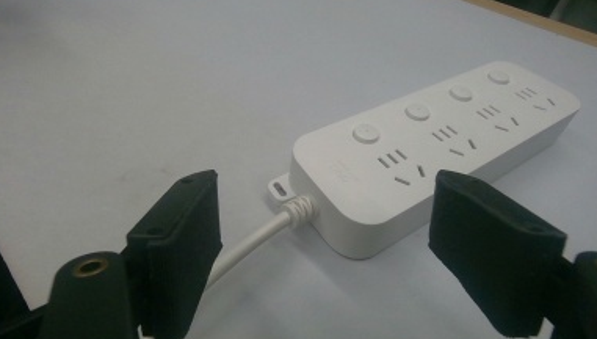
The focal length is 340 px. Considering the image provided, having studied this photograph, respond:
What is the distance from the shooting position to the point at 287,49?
311 mm

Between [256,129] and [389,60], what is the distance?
152mm

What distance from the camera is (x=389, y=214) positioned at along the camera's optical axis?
0.15 m

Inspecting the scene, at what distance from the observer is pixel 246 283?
6.31 inches

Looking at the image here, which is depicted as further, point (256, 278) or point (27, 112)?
point (27, 112)

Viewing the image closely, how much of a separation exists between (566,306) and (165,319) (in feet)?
0.26

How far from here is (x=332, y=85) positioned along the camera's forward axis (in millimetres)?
277

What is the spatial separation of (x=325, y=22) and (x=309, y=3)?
0.05 metres

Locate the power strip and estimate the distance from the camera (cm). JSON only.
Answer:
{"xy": [444, 148], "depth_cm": 18.7}

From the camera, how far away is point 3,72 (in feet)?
0.84

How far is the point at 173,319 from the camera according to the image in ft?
0.23

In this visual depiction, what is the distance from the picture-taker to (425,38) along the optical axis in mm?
344

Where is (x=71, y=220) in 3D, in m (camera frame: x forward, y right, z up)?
(0.175, -0.120, -0.027)

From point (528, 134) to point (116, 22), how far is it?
14.04 inches

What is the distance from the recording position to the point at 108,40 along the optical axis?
303mm

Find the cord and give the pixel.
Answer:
(259, 239)

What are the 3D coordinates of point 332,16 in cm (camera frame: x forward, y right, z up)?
(36.5, 3.7, 16.3)

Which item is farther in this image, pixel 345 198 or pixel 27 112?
pixel 27 112

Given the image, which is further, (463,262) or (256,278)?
(256,278)
